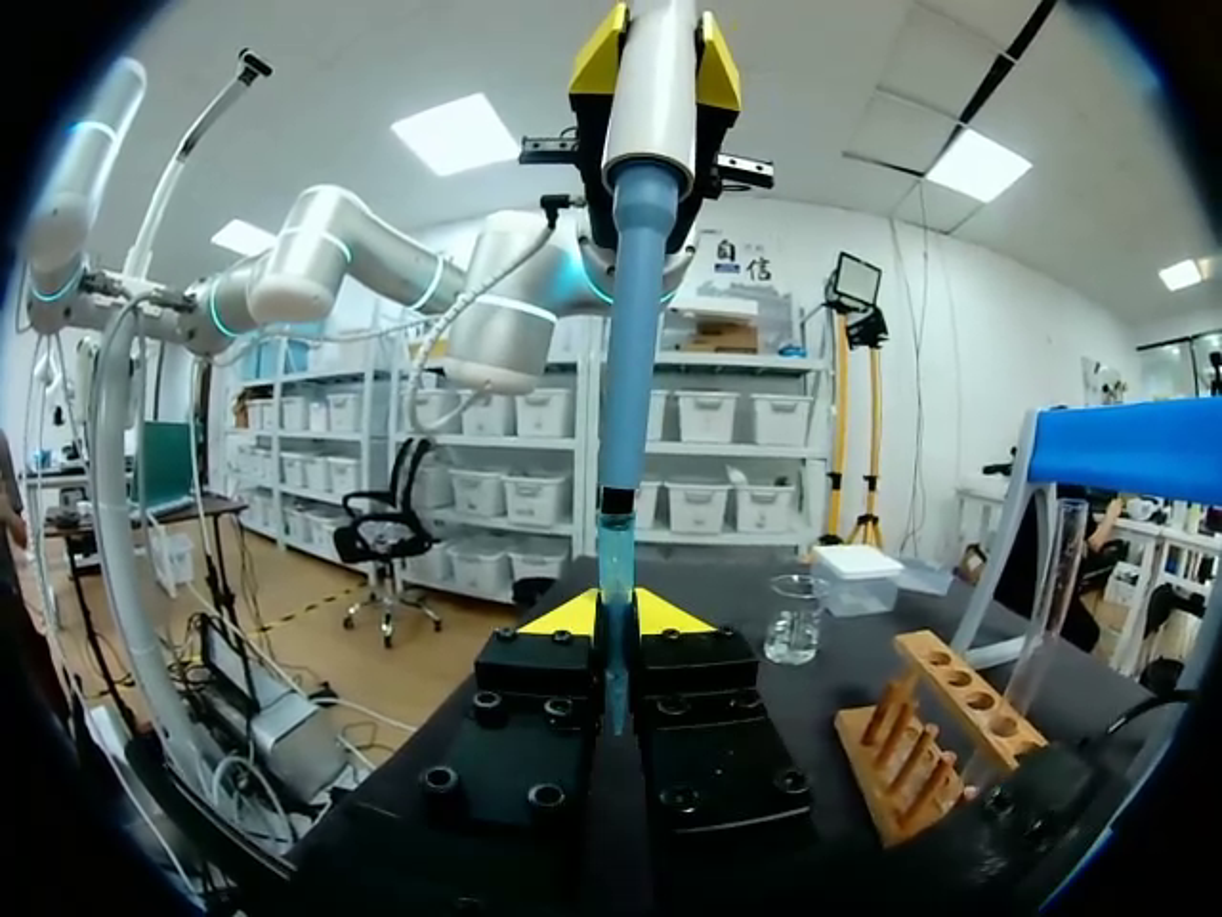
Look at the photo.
Is the white box near column 707, row 411 too wide for a 50 cm grip?
A. No B. Yes
Answer:
A
Look at the white box near column 707, row 411. Is the bluish tube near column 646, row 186 closer to the camera than that, or farther?
A. closer B. farther
Answer:
A
